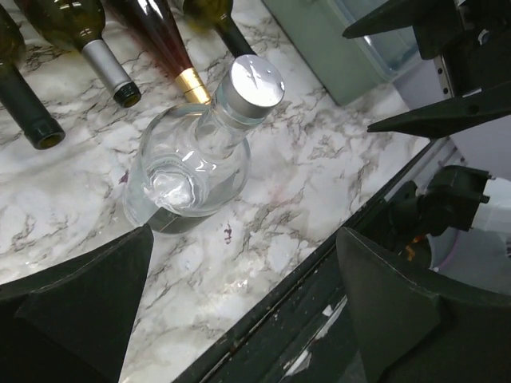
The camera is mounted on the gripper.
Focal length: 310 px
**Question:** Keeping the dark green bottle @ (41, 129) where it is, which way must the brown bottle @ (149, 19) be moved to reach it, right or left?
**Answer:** left

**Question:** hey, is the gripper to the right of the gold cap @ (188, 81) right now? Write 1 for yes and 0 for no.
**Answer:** 1

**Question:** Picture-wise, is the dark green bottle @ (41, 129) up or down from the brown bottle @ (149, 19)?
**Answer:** down

